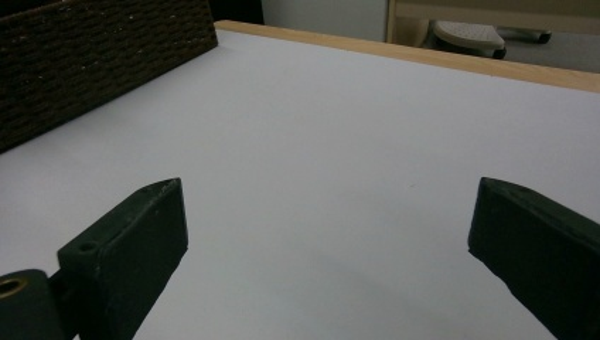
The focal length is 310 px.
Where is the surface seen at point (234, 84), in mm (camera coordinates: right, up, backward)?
(-91, 119, -428)

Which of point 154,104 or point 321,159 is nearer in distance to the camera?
point 321,159

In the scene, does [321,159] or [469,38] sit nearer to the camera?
[321,159]

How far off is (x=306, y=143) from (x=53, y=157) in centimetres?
28.5

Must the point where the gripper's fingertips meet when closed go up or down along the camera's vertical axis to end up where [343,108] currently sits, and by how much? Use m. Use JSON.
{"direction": "up", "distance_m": 0.077}

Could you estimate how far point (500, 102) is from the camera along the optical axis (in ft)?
1.076

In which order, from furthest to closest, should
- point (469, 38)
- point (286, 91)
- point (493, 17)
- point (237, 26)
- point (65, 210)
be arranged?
point (469, 38), point (493, 17), point (237, 26), point (286, 91), point (65, 210)

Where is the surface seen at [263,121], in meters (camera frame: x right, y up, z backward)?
(-0.040, 0.055, -0.351)

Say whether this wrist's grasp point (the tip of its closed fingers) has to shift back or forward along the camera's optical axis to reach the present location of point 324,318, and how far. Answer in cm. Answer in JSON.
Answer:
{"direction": "forward", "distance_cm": 7.3}

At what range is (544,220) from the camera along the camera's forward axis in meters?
0.063

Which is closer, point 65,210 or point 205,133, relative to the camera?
point 65,210

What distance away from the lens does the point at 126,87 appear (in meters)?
0.435

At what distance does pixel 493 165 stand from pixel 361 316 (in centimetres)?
17.8

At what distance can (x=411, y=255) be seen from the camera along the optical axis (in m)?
0.209

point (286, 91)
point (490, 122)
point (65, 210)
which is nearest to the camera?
point (65, 210)

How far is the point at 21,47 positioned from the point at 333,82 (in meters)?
0.358

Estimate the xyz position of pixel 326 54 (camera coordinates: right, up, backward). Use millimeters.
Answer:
(41, 175, -467)

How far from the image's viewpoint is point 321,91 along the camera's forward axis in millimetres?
387

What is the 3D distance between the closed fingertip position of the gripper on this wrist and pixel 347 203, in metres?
0.142

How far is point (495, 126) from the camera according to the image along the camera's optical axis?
0.985 feet

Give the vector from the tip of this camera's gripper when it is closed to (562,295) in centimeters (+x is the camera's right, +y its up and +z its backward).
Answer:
(4.3, -1.8, 5.2)

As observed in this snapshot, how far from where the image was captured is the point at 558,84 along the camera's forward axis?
37.3 centimetres

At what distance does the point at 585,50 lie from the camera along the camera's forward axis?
5.270 ft

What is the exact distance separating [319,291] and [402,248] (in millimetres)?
66

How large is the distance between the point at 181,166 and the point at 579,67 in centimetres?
195.9

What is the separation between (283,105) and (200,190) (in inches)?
5.97

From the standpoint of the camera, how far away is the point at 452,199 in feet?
0.791
